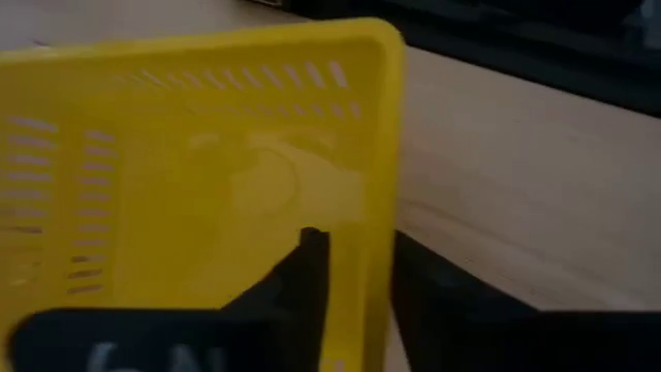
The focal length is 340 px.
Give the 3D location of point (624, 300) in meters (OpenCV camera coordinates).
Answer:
(0.100, 0.038, 0.113)

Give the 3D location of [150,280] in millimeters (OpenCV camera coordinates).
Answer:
(-87, 43, 158)

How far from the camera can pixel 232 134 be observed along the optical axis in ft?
0.493

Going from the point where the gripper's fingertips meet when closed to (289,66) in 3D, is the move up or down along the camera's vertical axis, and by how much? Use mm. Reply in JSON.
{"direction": "up", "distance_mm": 57}

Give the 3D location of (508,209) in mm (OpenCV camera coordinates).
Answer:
(66, 8, 125)

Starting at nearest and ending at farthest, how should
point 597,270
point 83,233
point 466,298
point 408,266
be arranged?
point 466,298 < point 408,266 < point 597,270 < point 83,233

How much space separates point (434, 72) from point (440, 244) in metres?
0.068

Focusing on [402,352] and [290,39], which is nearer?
[290,39]

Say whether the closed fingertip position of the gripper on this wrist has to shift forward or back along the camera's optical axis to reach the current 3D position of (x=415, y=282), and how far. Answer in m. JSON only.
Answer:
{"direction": "back", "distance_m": 0.031}

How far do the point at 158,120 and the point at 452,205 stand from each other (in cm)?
13.7

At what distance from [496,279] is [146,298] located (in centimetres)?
15.5

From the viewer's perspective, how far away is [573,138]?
121mm

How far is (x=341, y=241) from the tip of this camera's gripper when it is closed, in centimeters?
2.7

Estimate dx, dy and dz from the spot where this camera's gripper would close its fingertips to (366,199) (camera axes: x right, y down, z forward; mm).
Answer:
(3, -15, 24)

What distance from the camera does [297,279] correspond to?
0.070m

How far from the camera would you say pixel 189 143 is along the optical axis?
156 millimetres

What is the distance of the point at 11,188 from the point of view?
0.132 metres

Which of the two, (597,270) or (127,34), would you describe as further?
(127,34)

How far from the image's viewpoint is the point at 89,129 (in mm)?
152

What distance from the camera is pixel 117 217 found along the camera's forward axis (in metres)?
0.165

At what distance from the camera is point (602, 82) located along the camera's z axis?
0.118m

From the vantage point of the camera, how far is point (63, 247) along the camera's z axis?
0.146m

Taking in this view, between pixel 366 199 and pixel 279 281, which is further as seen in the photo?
pixel 366 199

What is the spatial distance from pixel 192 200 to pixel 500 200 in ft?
0.433

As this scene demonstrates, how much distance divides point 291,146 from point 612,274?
127 mm

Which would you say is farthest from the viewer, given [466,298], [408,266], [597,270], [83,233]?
[83,233]

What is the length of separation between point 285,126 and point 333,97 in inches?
1.30
